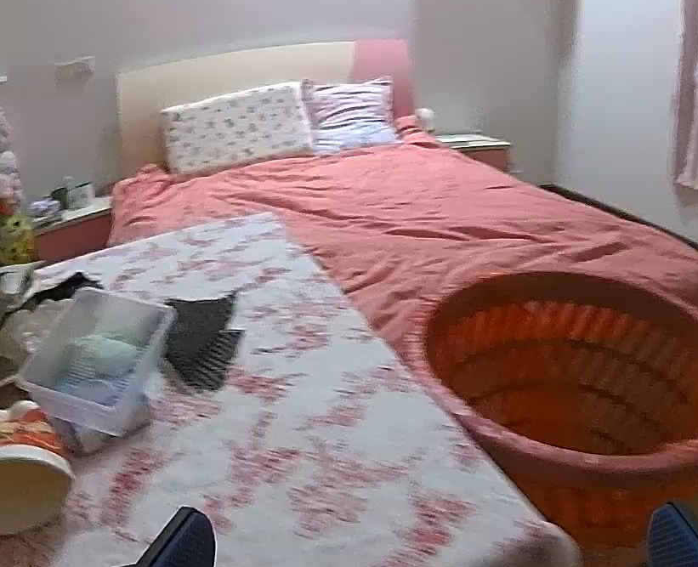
how much farther is pixel (479, 409) compared to pixel (300, 473)
Report lengths in centimeters.
24.8
Checking: how far is the orange slatted plastic basket near (593, 393) from my camera right now? Report lengths in centimeters.
49.6
If you stretched a string from pixel (129, 203) straight to the orange slatted plastic basket near (593, 393), how long would it be? Report lengths in centimeters.
192.8
